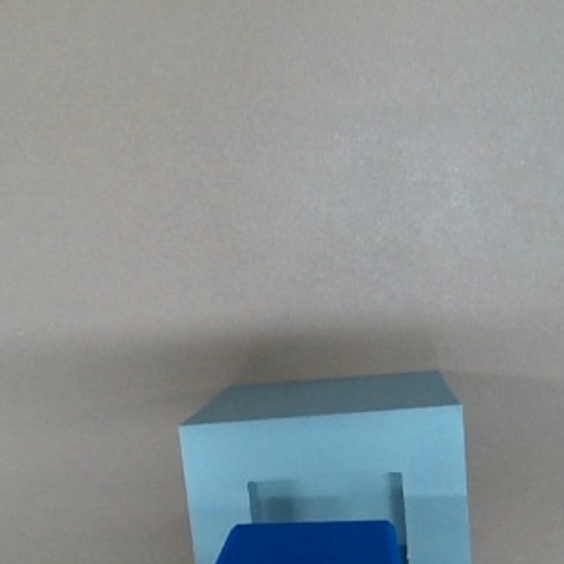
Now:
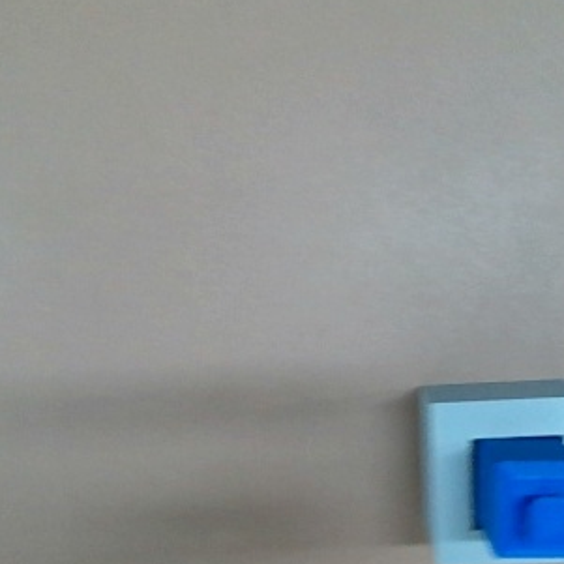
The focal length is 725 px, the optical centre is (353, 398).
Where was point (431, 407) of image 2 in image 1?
[184, 431]
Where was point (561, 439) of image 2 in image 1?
[398, 478]
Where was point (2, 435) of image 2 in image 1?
out of view
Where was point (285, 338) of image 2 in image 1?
[25, 319]
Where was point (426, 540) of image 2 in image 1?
out of view
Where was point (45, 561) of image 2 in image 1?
out of view
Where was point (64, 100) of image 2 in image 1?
out of view
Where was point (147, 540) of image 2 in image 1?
out of view
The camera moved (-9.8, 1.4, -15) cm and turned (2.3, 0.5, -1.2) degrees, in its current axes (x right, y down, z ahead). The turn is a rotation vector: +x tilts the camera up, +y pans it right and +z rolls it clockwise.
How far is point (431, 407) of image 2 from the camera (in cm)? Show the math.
Match in image 1: (184, 431)
Lens distortion: small
Corrected for the turn = (184, 431) rotated by (-2.3, -0.5, 1.2) degrees = (176, 457)
Parallax in x = 176 - 431 = -255 px
Pixels from centre = 176 - 353 = -177 px
Depth = (focal length × move right - pixels from centre × move ahead) / parallax = (725 × (-9.8) - (-177) × (-15)) / (-255) = (-7105 - 2655) / (-255) = -9760 / (-255) = 38.3 cm
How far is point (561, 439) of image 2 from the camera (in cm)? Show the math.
Match in image 1: (398, 478)
Lens distortion: small
Corrected for the turn = (398, 478) rotated by (-2.3, -0.5, 1.2) degrees = (390, 508)
Parallax in x = 390 - 561 = -171 px
Pixels from centre = 390 - 353 = 37 px
Depth = (focal length × move right - pixels from centre × move ahead) / parallax = (725 × (-9.8) - 37 × (-15)) / (-171) = (-7105 - (-555)) / (-171) = -6550 / (-171) = 38.3 cm
